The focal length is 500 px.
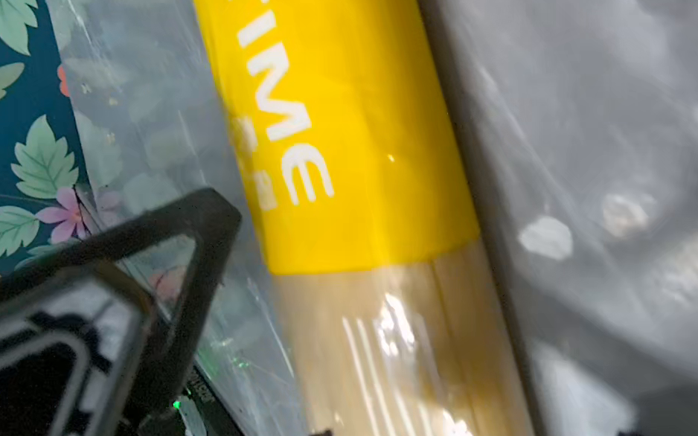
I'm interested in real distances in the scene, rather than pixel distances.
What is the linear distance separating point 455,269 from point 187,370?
12.3 cm

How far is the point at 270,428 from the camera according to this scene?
281 mm

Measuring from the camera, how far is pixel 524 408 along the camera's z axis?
0.107m

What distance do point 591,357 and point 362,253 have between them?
0.163 feet

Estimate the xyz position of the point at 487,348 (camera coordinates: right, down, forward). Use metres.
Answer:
(0.029, 0.025, 0.102)

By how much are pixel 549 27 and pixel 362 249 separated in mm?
54

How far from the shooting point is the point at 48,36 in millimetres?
532

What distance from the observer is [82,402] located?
0.124 metres

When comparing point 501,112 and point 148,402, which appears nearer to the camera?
point 501,112

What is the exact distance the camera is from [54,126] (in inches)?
22.25

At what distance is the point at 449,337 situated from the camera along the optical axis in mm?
100

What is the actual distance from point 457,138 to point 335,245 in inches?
1.34

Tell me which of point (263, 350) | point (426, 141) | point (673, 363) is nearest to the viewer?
point (673, 363)

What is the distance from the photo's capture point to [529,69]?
0.284ft

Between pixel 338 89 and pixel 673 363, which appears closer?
pixel 673 363

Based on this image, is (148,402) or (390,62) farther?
(148,402)

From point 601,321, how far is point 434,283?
0.108 feet

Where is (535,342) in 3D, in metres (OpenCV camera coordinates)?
(0.041, 0.026, 0.105)

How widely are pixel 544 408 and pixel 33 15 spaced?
0.564 metres

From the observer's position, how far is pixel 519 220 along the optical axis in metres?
0.099

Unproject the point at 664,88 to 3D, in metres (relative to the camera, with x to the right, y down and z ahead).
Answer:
(0.048, -0.018, 0.067)

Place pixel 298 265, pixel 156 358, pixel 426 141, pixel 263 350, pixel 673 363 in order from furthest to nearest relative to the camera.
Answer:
pixel 263 350
pixel 156 358
pixel 298 265
pixel 426 141
pixel 673 363

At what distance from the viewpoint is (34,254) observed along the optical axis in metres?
0.602
